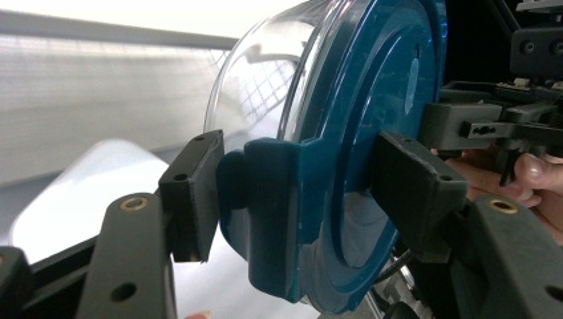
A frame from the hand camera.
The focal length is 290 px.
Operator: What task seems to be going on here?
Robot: Someone seems to be using grippers to handle a lidded container, perhaps to open, close or move it.
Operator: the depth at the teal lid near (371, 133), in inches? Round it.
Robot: 4
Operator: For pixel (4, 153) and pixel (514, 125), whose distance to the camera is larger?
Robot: pixel (4, 153)
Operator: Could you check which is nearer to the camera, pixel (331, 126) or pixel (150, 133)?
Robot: pixel (331, 126)
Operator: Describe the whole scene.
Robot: A see-through round container with a blue-green lid is held on its side between dark gripper jaws. On the right, a hand is holding more black gripper hardware. A pale surface and a white shape are behind the container on the left.
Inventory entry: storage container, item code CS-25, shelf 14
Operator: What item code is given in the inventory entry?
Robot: CS-25
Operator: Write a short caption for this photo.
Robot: A black gripper holds a clear container with a teal lid, tipped on its side.
